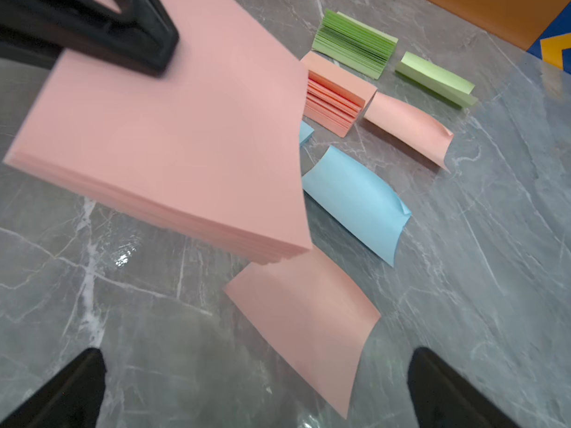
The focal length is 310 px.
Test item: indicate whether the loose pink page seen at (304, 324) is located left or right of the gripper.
Right.
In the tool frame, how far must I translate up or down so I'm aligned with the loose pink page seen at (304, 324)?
5.8 centimeters down.
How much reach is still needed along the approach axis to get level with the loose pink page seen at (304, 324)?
6.4 centimeters.
